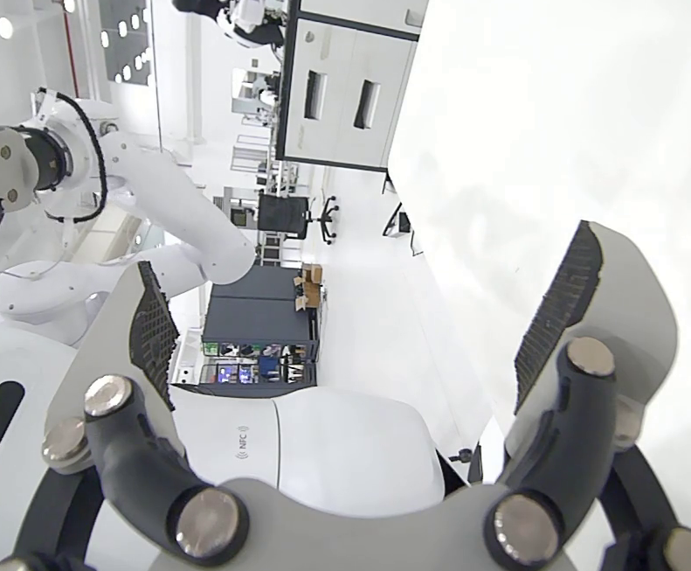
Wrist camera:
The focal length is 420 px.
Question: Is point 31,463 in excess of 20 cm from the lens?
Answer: Yes.

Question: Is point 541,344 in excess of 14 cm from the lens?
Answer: No.

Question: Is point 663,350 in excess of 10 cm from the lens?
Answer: No.

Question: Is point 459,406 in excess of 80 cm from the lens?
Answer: Yes.

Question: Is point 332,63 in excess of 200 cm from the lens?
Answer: No.

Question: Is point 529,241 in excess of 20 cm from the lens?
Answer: Yes.

